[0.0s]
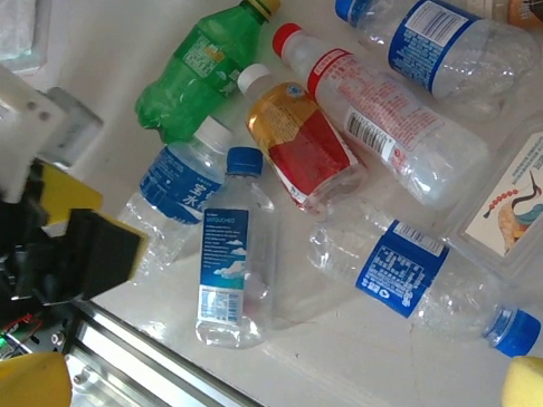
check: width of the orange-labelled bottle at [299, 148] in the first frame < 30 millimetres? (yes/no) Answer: No
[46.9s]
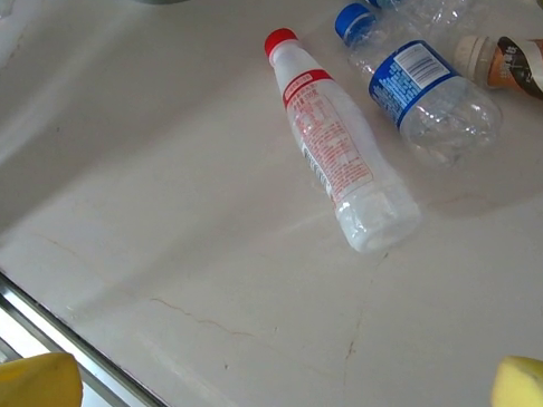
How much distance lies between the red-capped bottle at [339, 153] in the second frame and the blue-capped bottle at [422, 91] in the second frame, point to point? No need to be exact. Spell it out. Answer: Seventy-one millimetres
